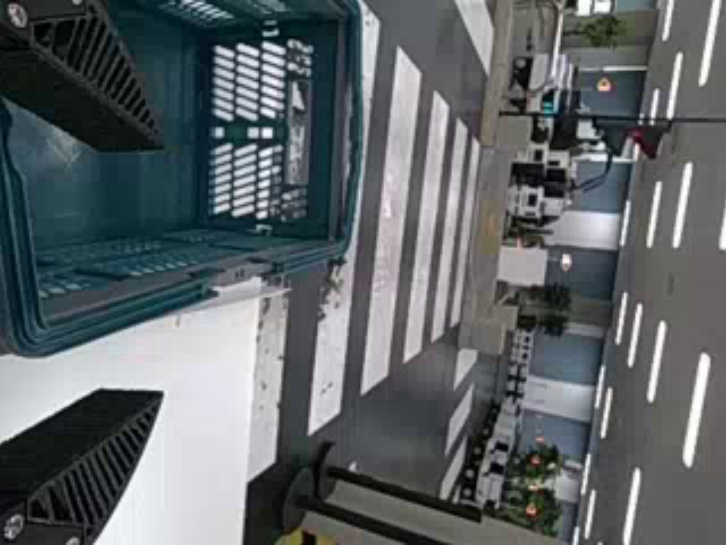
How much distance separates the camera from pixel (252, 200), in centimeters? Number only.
45.9

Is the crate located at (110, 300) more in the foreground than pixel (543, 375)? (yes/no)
Yes.

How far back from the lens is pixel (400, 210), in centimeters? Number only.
353.6

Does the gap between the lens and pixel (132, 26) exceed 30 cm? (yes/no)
Yes.

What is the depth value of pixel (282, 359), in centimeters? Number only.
222.1

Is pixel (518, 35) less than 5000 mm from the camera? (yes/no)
No.

